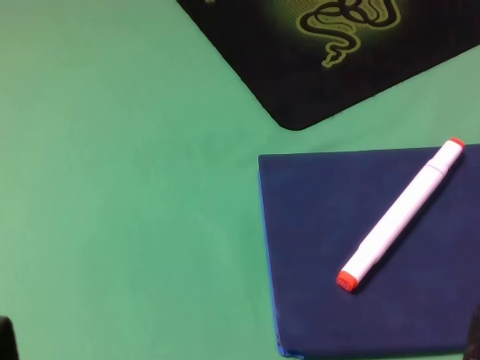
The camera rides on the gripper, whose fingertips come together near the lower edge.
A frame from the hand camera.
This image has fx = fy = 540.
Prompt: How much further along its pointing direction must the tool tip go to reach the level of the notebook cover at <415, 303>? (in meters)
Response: 0.208m more.

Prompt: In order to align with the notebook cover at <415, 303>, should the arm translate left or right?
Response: Right, no doubt.

